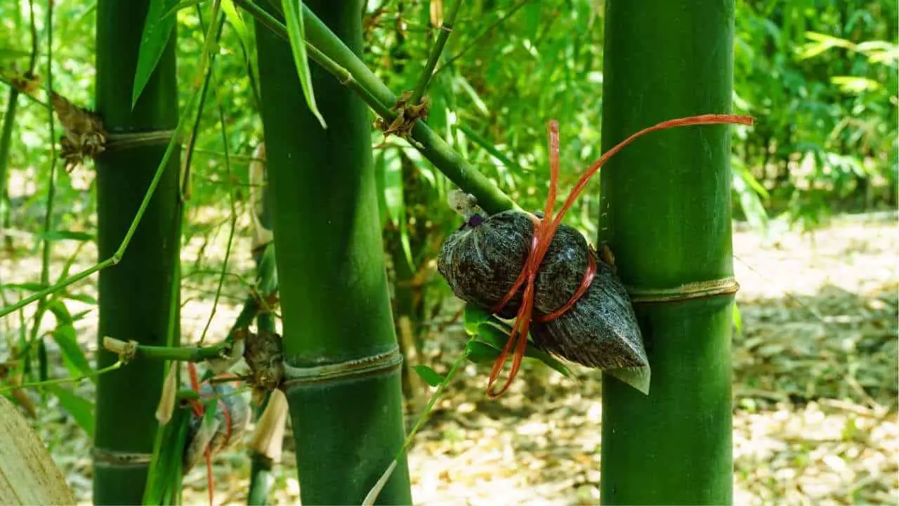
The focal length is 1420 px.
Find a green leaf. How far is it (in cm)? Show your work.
Location: (501, 336)
Edge pixels: (477, 326), (571, 373)
Apparent size = √((571 - 477)² + (373 - 326)²) = 105 px
Real size ≈ 6.1 cm
Distance = focal length × real size / apparent size = 1420 × 6.1 / 105 = 82.5 cm
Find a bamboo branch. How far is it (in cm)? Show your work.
Location: (164, 351)
Edge pixels: (103, 346), (228, 354)
Apparent size = √((228 - 103)² + (354 - 346)²) = 125 px
Real size ≈ 8.1 cm
Distance = focal length × real size / apparent size = 1420 × 8.1 / 125 = 92.0 cm
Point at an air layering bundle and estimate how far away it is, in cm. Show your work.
Location: (551, 276)
Edge pixels: (548, 125), (570, 360)
Apparent size = √((570 - 548)² + (360 - 125)²) = 236 px
Real size ≈ 13.6 cm
Distance = focal length × real size / apparent size = 1420 × 13.6 / 236 = 81.8 cm
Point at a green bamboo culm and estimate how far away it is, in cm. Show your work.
Location: (263, 322)
Edge pixels: (260, 505), (263, 151)
Apparent size = √((263 - 260)² + (505 - 151)²) = 354 px
Real size ≈ 29.7 cm
Distance = focal length × real size / apparent size = 1420 × 29.7 / 354 = 119.1 cm
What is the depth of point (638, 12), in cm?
81.5
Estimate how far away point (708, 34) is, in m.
0.817
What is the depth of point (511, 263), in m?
0.817
